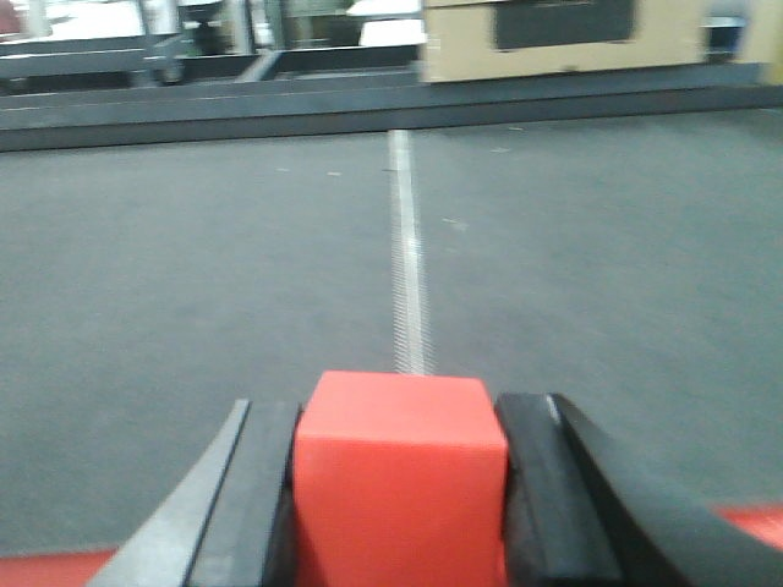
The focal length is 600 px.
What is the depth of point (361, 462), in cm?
9.2
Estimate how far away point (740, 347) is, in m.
0.518
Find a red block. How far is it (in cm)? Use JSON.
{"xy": [400, 455], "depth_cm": 9.2}
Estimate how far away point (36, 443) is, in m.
0.465
